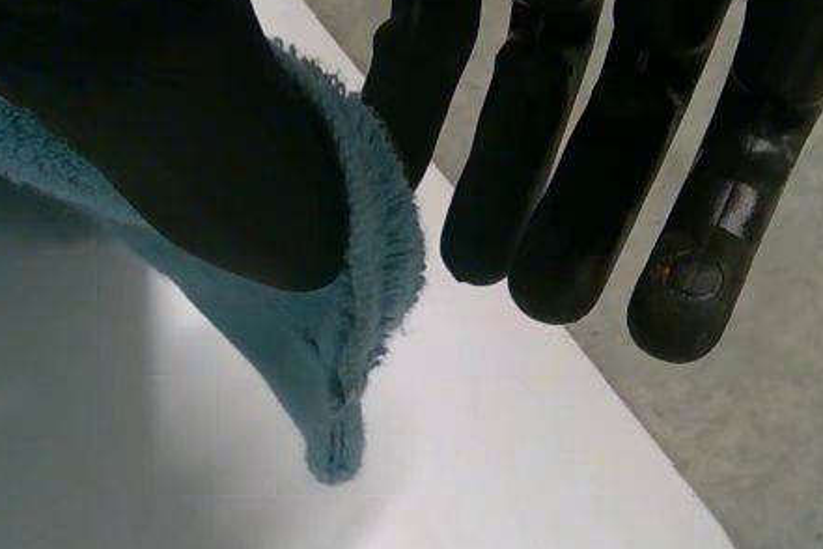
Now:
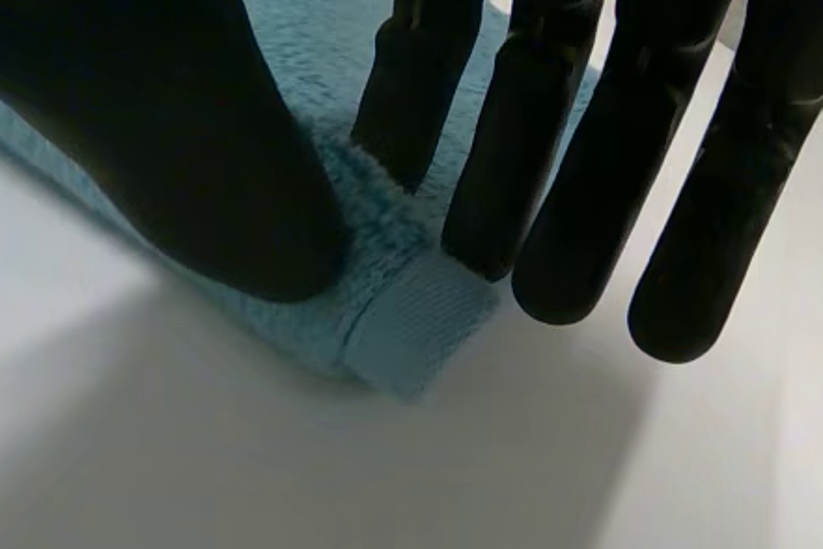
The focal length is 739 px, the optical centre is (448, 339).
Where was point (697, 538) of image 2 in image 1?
out of view
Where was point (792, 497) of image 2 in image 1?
out of view
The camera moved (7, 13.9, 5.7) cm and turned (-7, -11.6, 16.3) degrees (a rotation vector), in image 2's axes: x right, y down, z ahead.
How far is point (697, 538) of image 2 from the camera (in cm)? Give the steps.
Match in image 1: out of view, so can't triangulate
Depth ≈ 15.9 cm
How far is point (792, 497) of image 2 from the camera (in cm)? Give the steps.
Match in image 1: out of view, so can't triangulate
Depth ≈ 18.4 cm
